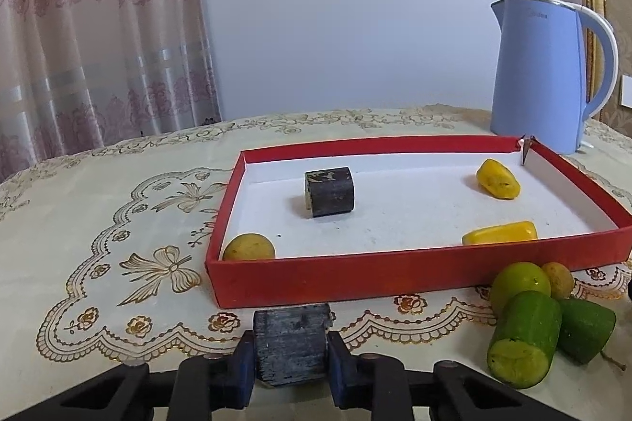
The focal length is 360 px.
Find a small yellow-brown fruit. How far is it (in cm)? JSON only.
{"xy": [249, 248], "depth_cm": 20.9}
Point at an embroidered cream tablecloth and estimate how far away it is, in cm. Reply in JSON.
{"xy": [55, 280], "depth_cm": 24.6}
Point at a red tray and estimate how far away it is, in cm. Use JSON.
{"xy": [390, 268], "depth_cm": 18.8}
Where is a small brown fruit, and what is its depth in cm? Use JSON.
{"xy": [558, 273], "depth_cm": 16.9}
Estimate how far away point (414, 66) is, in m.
1.023
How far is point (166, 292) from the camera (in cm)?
22.5
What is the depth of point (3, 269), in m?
0.269
